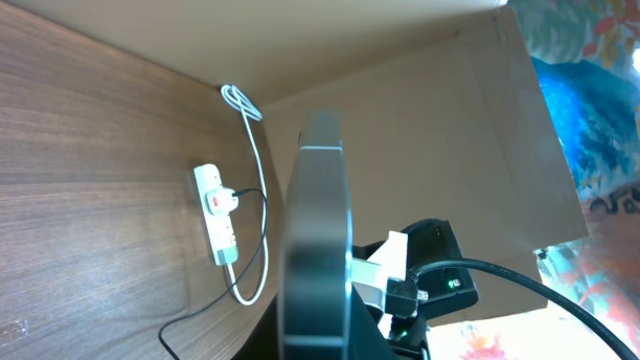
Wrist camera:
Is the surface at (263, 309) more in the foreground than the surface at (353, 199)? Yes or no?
Yes.
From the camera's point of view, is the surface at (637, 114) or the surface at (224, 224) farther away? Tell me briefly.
That would be the surface at (637, 114).
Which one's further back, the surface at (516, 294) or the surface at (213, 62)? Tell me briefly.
The surface at (516, 294) lies farther out.
